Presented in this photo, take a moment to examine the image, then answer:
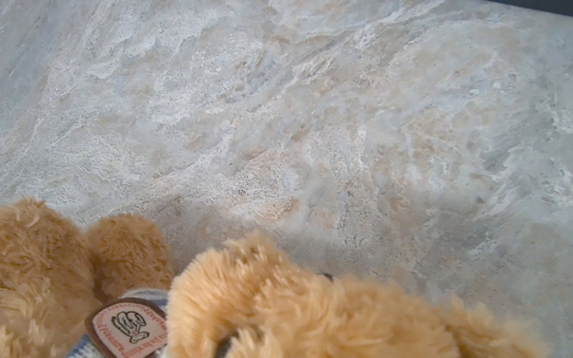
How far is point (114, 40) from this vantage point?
1.432 feet

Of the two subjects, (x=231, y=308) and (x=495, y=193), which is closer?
(x=231, y=308)

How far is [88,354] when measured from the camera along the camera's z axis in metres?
0.114

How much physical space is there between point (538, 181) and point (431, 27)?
150mm

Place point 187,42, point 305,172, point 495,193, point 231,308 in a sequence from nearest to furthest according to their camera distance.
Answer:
point 231,308, point 495,193, point 305,172, point 187,42

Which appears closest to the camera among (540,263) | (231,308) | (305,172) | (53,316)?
(231,308)

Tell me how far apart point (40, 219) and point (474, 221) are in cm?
27.7

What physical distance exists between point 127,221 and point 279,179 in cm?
12.0

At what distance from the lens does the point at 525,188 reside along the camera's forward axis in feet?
0.816

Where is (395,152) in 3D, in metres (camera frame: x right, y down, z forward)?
(0.083, -0.015, 0.285)

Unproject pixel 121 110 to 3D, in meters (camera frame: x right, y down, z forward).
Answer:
(-0.170, -0.061, 0.384)

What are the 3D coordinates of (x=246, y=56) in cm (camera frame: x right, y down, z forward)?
(-3.9, -10.4, 37.1)

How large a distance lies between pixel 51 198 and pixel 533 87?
0.428 metres

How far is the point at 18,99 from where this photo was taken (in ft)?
1.439

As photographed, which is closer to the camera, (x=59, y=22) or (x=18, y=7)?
(x=59, y=22)

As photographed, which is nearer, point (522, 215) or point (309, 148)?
point (522, 215)

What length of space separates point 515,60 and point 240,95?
22.3cm

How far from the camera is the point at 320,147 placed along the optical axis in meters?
0.304

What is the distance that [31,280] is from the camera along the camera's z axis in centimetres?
18.1

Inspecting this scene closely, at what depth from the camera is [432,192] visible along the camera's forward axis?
263 millimetres

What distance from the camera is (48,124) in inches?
15.97

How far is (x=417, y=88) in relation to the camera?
0.306 m

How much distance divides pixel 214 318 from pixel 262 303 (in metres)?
0.015
